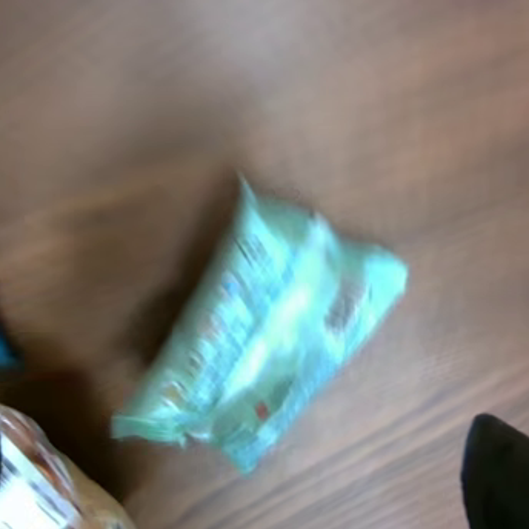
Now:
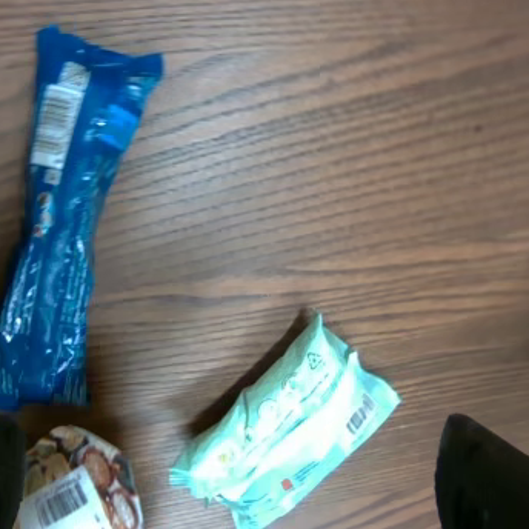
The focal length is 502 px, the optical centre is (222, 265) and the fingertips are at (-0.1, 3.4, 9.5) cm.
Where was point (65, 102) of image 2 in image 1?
out of view
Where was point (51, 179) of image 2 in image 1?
out of view
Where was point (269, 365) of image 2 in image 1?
[200, 268]
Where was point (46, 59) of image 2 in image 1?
out of view
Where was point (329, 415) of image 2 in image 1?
[292, 313]
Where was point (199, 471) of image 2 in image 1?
[147, 412]
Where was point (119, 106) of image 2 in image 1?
out of view
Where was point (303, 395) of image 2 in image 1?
[245, 295]
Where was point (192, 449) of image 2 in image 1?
[134, 389]
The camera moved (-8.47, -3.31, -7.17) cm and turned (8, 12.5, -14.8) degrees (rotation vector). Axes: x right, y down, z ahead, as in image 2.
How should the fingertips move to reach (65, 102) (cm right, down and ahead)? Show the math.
Match in image 1: out of view, so can't triangulate
Depth ≈ 22.2 cm
Right of the camera = (x - centre x) · depth / focal length = (65 - 222) · 22.2 / 502 = -6.9 cm
Down from the camera = (y - centre y) · depth / focal length = (102 - 265) · 22.2 / 502 = -7.2 cm
Offset = (right, down, depth) - fingertips = (-6.9, -7.2, 22.2) - (-0.1, 3.4, 9.5) = (-6.8, -10.6, 12.7) cm
Would closing now pinch that exact spot? no
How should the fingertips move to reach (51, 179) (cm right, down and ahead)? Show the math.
Match in image 1: out of view, so can't triangulate
Depth ≈ 22.3 cm
Right of the camera = (x - centre x) · depth / focal length = (51 - 222) · 22.3 / 502 = -7.6 cm
Down from the camera = (y - centre y) · depth / focal length = (179 - 265) · 22.3 / 502 = -3.8 cm
Offset = (right, down, depth) - fingertips = (-7.6, -3.8, 22.3) - (-0.1, 3.4, 9.5) = (-7.5, -7.2, 12.8) cm
Would closing now pinch that exact spot? no
